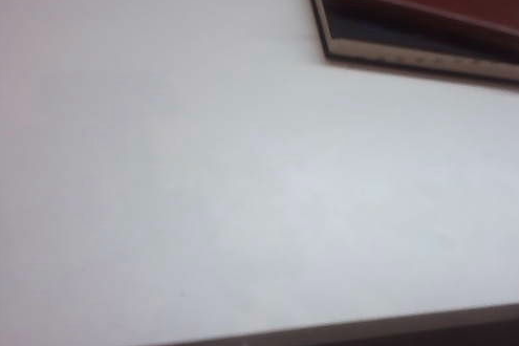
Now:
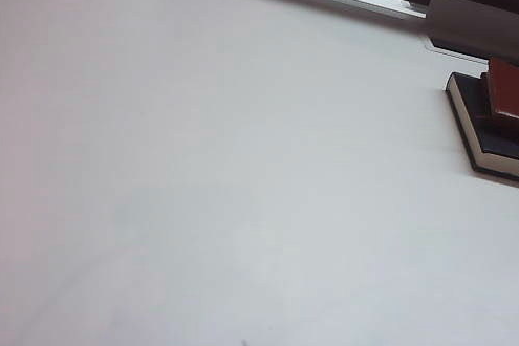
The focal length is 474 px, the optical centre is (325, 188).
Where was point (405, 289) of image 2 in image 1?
[244, 198]
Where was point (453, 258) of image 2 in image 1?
[296, 156]
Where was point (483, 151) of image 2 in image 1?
[333, 37]
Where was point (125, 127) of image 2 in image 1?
out of view
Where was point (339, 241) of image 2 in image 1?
[173, 158]
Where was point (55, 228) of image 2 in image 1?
out of view
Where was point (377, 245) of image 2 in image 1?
[217, 156]
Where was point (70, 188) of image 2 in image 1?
out of view
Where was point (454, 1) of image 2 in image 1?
out of view
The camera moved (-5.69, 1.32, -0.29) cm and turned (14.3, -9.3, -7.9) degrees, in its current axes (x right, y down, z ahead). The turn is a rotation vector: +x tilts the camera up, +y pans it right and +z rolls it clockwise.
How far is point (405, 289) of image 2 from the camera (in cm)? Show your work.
In image 1: (244, 198)
Lens distortion: small
Corrected for the turn = (244, 198) rotated by (-14.3, 9.3, 7.9) degrees = (311, 312)
Shift in x = 311 - 405 = -94 px
Pixels from centre = 311 - 325 = -14 px
Depth = (focal length · move right - pixels from centre · move ahead) / shift = (474 · (-5.69) - (-14) · (-0.29)) / (-94) = (-2697.06 - 4.06) / (-94) = -2701.12 / (-94) = 28.7 cm
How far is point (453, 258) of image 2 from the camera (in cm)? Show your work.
In image 1: (296, 156)
Lens distortion: small
Corrected for the turn = (296, 156) rotated by (-14.3, 9.3, 7.9) degrees = (370, 277)
Shift in x = 370 - 453 = -83 px
Pixels from centre = 370 - 325 = 45 px
Depth = (focal length · move right - pixels from centre · move ahead) / shift = (474 · (-5.69) - 45 · (-0.29)) / (-83) = (-2697.06 - (-13.05)) / (-83) = -2684.01 / (-83) = 32.3 cm
